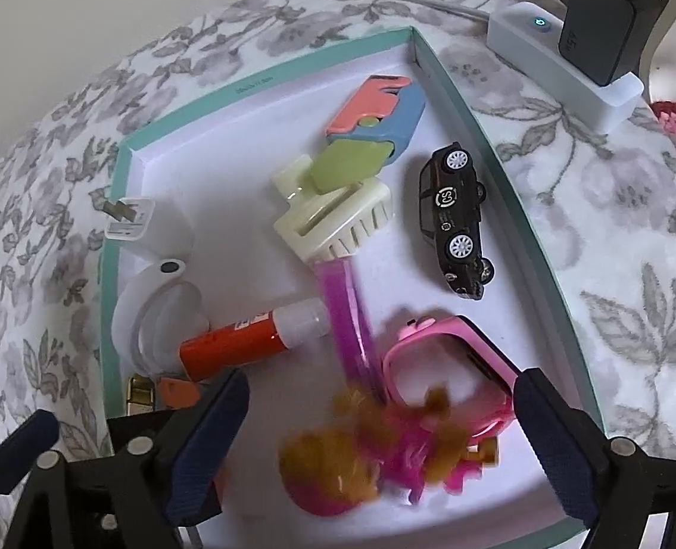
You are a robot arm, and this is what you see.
I'd like the distance from the camera to the cream hair clip at x=332, y=218. Tell me briefly.
Roughly 16.1 centimetres.
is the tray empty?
No, it holds several items
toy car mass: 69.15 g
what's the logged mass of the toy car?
The toy car's logged mass is 69.15 g.
Depth-wise, which is further back, the black toy car at x=454, y=222 or the white power strip at x=561, y=65? Answer in a sentence.
The white power strip is the farther one.
depth check: the pink watch at x=461, y=359 vs point x=175, y=420, which is farther
Tell me briefly.
Looks like the pink watch at x=461, y=359.
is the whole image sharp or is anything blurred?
Partly blurred, mainly the orange-and-pink item near the gripper
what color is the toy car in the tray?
The toy car is black.
